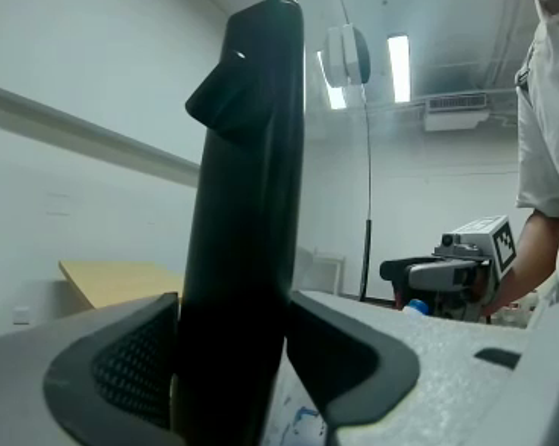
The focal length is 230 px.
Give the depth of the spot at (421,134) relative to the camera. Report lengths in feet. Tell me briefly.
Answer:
Looks like 12.5 ft.
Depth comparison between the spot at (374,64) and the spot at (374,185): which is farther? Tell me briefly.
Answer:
The more distant is the spot at (374,185).
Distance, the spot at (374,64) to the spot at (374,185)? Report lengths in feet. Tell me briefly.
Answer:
Around 6.7 ft.
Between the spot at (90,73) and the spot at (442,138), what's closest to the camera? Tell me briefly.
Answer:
The spot at (90,73) is nearer the lens.
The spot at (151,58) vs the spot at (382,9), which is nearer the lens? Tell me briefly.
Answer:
Going with the spot at (151,58).
